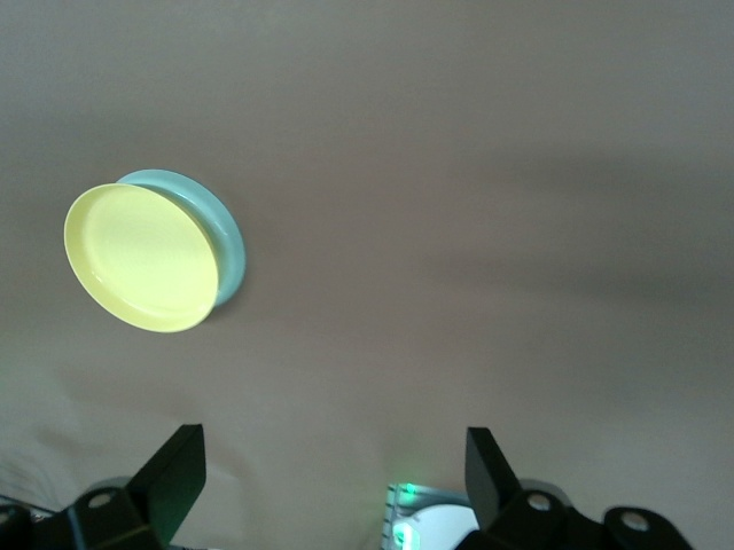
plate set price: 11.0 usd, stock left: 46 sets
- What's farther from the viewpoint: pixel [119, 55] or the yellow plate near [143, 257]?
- The yellow plate near [143, 257]
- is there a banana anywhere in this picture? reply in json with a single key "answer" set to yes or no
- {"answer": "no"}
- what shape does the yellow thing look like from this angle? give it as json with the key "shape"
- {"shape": "oval"}
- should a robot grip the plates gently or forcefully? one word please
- gently
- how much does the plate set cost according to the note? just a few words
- it costs 11.0 usd
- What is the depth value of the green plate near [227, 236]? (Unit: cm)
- 50.4 cm
